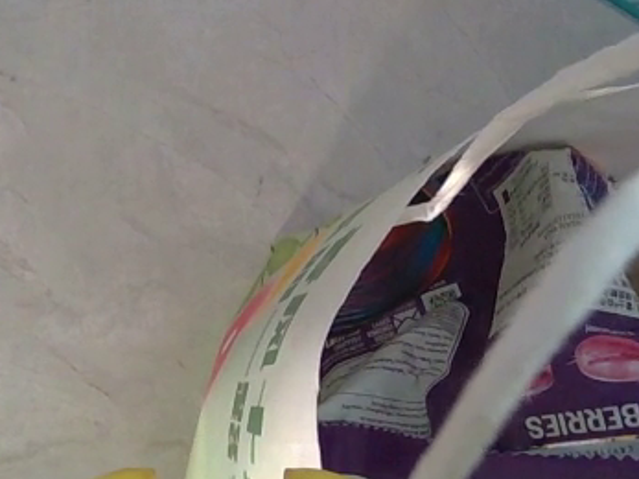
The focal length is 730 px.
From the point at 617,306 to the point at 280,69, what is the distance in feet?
0.97

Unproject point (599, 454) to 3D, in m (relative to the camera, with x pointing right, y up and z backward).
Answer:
(0.060, -0.046, -0.166)

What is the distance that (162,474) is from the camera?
353 mm

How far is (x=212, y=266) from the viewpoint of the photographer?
0.39 meters

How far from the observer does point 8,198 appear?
1.155 feet

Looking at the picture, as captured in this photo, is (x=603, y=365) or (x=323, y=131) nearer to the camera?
(x=603, y=365)

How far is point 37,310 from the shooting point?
34.5 centimetres

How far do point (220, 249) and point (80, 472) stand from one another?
0.14 m

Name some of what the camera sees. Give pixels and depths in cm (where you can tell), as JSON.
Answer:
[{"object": "purple packet", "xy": [584, 374], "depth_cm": 17.2}, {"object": "cord handle", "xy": [619, 234]}]

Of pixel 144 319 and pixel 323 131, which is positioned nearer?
pixel 144 319

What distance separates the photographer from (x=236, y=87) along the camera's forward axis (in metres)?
0.42

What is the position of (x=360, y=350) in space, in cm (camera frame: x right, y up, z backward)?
(1.2, -3.4, -22.8)

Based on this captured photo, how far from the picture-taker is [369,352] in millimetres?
222

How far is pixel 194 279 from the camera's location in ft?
1.25

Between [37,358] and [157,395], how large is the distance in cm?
6.3

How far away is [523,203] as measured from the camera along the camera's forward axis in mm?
215

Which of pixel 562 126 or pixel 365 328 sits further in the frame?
pixel 365 328

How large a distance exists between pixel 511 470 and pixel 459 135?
1.096ft
